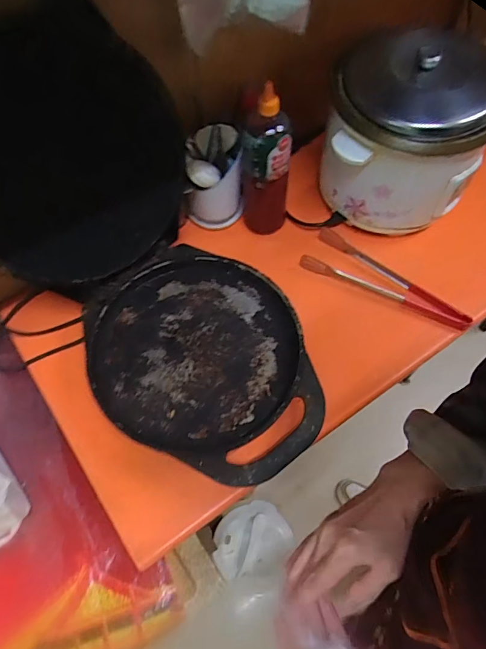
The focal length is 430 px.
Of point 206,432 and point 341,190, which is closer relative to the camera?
point 206,432

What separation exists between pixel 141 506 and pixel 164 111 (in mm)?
640

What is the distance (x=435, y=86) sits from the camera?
71.1cm

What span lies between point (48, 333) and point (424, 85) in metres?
0.77

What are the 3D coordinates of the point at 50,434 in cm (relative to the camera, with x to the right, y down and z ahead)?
(-34.1, 19.5, 75.4)

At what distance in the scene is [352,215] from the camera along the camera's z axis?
855 mm

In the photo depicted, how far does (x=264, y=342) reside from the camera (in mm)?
753

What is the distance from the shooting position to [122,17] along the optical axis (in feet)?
2.68

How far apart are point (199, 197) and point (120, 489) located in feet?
1.81

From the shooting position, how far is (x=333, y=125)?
74.3cm

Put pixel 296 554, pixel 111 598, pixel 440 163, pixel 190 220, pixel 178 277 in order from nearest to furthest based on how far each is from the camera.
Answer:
1. pixel 296 554
2. pixel 111 598
3. pixel 440 163
4. pixel 178 277
5. pixel 190 220

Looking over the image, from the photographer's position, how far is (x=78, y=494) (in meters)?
0.71

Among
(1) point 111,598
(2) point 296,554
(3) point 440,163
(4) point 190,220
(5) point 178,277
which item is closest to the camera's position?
(2) point 296,554

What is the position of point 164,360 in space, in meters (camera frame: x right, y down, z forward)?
(-0.136, 0.064, 0.745)

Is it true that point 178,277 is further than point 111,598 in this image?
Yes

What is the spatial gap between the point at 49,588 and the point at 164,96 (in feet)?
2.58

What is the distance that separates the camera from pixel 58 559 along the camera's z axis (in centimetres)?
67.4

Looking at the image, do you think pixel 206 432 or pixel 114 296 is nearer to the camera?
pixel 206 432

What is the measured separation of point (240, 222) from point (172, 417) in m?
0.42

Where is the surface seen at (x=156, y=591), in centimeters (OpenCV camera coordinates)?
(-13.4, 41.4, 64.1)

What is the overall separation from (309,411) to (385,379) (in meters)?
0.18

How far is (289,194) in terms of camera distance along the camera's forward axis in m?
0.91

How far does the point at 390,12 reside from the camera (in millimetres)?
835
